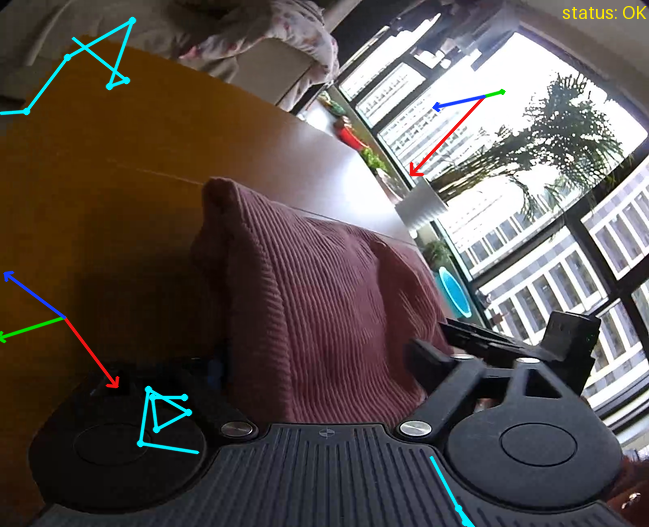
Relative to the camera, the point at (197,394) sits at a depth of 2.9 inches.
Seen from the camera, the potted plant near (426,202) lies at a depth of 80.2 inches.
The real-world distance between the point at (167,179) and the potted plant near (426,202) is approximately 80.6 inches.
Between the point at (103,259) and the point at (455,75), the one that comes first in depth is the point at (103,259).
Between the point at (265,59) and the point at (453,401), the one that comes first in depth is the point at (453,401).
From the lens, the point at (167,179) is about 8.0 inches away.
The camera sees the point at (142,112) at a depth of 8.7 inches.
